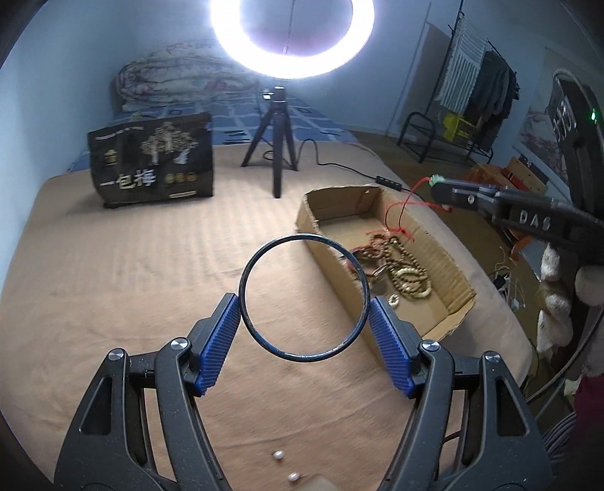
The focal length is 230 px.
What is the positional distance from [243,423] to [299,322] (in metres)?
0.135

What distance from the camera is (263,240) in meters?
0.341

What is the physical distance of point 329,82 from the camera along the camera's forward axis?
1.490 meters

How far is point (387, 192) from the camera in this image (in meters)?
0.387

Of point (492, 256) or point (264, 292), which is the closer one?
point (264, 292)

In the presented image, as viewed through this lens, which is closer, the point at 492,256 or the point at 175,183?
the point at 175,183

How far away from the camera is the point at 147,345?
0.195 m

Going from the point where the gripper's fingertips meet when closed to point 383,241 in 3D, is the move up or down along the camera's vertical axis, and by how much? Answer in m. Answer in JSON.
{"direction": "up", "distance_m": 0.030}

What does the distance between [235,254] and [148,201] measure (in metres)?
0.203

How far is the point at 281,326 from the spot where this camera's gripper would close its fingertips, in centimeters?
14.0

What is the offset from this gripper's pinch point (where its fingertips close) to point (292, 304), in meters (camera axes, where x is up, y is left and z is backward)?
(-0.044, 0.012, -0.145)

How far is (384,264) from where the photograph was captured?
319mm

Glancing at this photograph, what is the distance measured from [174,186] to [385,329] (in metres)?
0.381

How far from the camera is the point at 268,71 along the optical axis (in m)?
0.307

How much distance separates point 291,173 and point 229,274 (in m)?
0.289

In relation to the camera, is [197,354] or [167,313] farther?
[167,313]

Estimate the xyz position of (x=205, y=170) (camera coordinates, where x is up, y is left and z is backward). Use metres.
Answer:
(0.113, 0.162, -0.352)

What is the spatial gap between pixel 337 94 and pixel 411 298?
179.1 centimetres

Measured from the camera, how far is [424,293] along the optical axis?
1.008 ft

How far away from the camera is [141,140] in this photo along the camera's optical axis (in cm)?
28.3

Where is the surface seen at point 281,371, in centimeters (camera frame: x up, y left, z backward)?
(-13.9, 2.2, -21.5)

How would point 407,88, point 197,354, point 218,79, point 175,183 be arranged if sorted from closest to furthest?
point 197,354, point 175,183, point 218,79, point 407,88

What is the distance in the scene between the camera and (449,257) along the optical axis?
0.987 ft

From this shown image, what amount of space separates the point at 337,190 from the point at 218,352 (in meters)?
0.317

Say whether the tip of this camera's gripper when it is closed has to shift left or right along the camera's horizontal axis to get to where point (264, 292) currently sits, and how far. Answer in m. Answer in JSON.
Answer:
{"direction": "left", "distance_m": 0.048}

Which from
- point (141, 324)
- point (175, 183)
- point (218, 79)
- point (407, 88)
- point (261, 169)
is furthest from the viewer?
point (407, 88)

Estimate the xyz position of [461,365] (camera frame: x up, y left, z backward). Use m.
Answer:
(-0.048, -0.060, -0.063)
